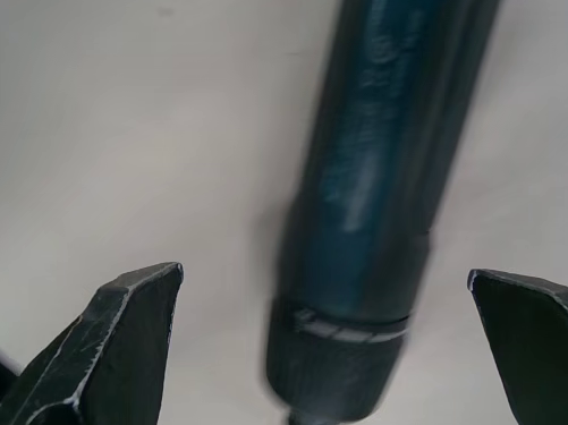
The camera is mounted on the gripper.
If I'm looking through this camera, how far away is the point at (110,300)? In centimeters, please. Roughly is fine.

7

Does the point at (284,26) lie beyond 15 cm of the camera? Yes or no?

no

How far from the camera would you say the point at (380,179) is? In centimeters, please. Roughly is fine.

9

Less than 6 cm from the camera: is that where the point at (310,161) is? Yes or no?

no

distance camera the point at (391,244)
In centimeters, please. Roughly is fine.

10

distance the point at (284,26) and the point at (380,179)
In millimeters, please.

52

